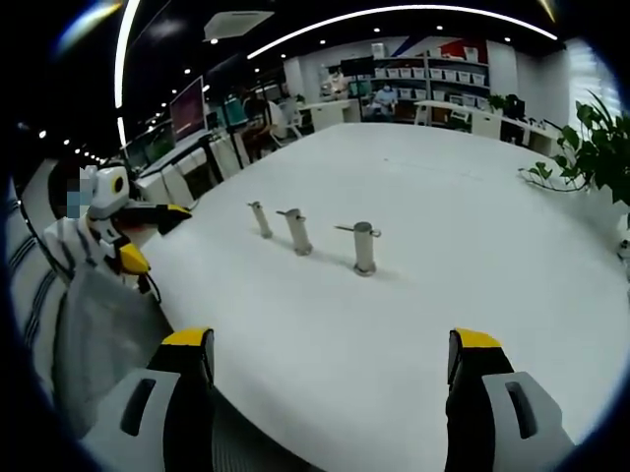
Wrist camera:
(1) Given 1000 millimetres, is the spot at pixel (164,193) nearer the camera than that? Return a boolean.
Solution: False
(2) Identify whichever of the spot at pixel (316,175) and the spot at pixel (330,329) lies farther from the camera.
Solution: spot at pixel (316,175)
(3) Estimate the distance from the camera to the spot at pixel (340,334). Give it in mm. Digits only.
Solution: 194
(4) Depth of the spot at pixel (176,207) from the viewer (mm)? Digits only.
Solution: 283
(5) I need the actual distance from the spot at pixel (330,329) to the spot at pixel (176,207), not the on-screen one. Give it in mm. Digits only.
Solution: 303
(6) As seen in the photo, which lies farther from the camera: the spot at pixel (424,277) or the spot at pixel (398,106)?
Solution: spot at pixel (398,106)
(7) The spot at pixel (424,277) and the spot at pixel (340,334): distance (mm)? Digits only.
Solution: 119
